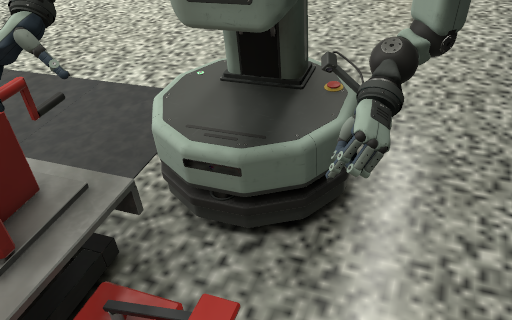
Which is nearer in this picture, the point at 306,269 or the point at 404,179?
the point at 306,269

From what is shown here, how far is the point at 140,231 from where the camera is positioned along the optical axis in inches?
45.57

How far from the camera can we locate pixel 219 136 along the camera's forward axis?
1.02 m

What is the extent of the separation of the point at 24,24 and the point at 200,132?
0.45 metres

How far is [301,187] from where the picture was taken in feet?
3.40

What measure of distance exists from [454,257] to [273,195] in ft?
1.37

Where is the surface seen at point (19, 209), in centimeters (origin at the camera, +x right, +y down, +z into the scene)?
(-47.9, 10.0, 94.2)

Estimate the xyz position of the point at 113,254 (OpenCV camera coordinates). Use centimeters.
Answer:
(-32.9, 21.9, 107.7)

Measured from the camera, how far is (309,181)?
1.04m

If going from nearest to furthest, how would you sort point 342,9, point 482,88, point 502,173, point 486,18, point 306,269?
point 306,269 < point 502,173 < point 482,88 < point 486,18 < point 342,9

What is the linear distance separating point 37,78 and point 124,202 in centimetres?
114.2

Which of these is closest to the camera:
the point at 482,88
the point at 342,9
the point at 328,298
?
the point at 328,298

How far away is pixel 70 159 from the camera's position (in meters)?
1.43

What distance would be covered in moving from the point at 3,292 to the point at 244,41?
0.75 metres

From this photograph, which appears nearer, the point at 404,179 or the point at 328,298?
the point at 328,298

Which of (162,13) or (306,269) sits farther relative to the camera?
(162,13)

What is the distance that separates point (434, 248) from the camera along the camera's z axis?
1041 millimetres

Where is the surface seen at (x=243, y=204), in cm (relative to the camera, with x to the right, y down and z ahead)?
(-2.8, 10.0, 105.0)

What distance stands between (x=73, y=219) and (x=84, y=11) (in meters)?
2.01

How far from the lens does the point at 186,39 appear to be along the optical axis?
2.15 m

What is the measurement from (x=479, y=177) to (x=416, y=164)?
0.16m

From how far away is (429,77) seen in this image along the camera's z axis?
5.504 feet

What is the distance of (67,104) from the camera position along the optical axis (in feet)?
5.63
